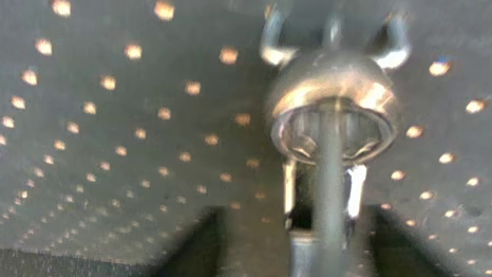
For alignment with the pegboard at column 115, row 69, the direction of travel is left.
For the fingertips to be even with the pegboard at column 115, row 69, the arm must advance 0.6 inches.
The distance from the fingertips to the wrench at column 328, row 116 is 1.7 inches.
In the gripper frame, the vertical correction needed to align with the hook at column 273, row 42 is 2.1 inches up.
Seen from the wrist camera, the pegboard at column 115, row 69 sits off the gripper axis vertically, at 1.6 inches up.
